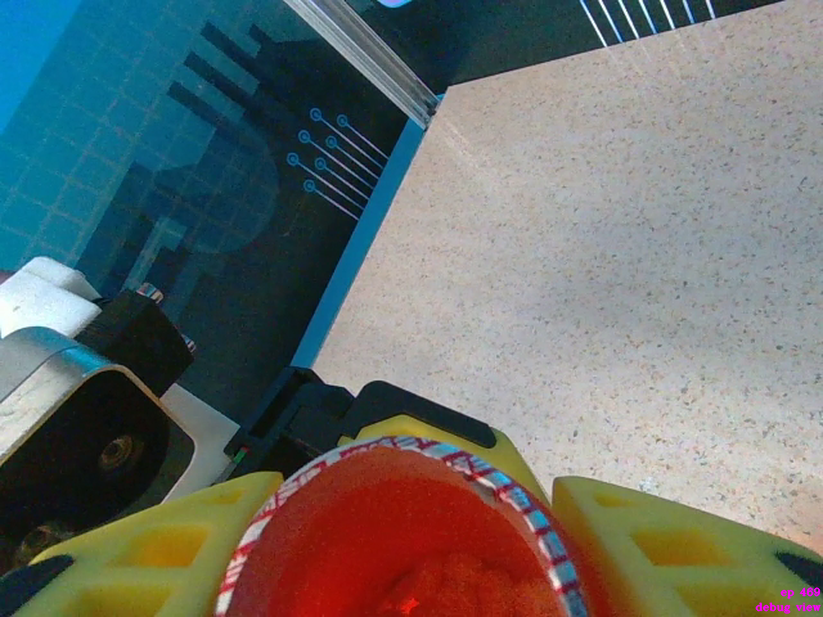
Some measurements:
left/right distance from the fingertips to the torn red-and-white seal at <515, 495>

Right by 1.1 cm

